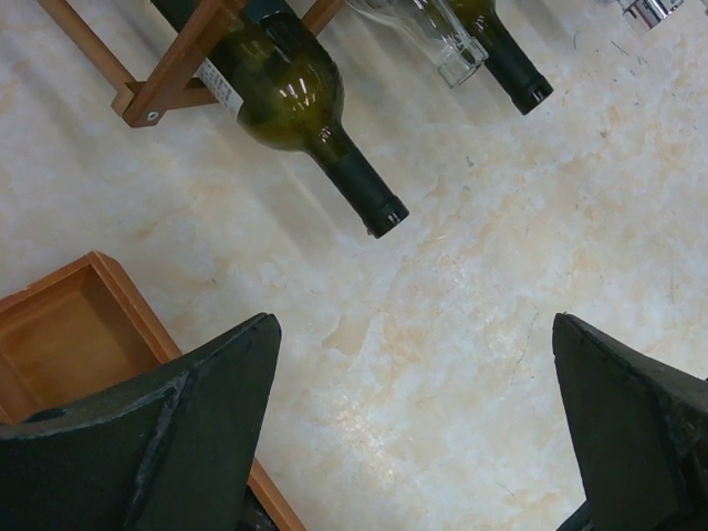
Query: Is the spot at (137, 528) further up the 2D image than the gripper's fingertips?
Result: no
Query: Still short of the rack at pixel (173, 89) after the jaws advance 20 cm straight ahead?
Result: no
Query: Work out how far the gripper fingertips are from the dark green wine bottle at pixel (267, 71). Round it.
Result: 21 cm
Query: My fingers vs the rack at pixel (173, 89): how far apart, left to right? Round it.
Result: left by 14 cm
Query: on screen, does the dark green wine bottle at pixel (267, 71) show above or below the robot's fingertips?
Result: above
